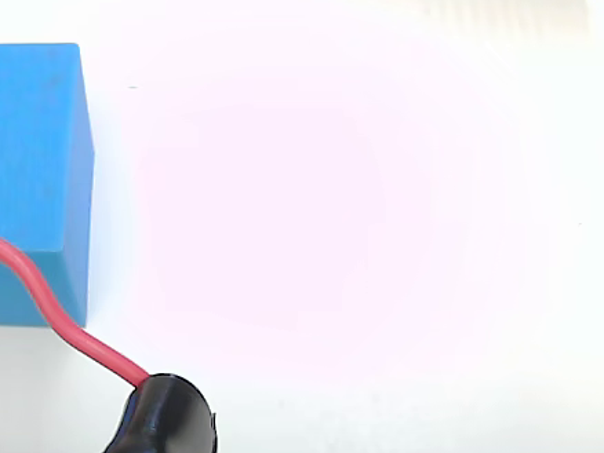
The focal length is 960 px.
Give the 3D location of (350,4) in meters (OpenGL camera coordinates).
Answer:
(0.016, 0.070, -0.292)

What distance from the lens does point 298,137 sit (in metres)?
0.270

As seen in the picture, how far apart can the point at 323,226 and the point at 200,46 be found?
0.067 meters

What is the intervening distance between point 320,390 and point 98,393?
56mm

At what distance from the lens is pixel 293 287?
25.2 centimetres

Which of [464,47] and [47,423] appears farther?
[464,47]

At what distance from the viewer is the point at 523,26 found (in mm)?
299

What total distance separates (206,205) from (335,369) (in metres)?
0.057

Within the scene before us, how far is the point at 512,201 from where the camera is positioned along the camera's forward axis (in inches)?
10.67

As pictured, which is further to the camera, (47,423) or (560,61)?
(560,61)

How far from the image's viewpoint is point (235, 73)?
0.276m

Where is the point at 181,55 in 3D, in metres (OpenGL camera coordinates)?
(-0.036, 0.050, -0.277)

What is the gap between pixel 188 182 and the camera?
0.853ft

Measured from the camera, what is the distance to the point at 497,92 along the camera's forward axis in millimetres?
286

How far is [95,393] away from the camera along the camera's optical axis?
0.232m

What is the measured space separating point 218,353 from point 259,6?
0.111 metres

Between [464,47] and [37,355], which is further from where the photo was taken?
[464,47]

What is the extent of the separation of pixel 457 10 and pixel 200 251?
0.117m

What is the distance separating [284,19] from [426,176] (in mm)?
66

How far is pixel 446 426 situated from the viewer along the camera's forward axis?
0.790 ft

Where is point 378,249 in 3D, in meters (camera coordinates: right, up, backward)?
(0.021, -0.006, -0.259)
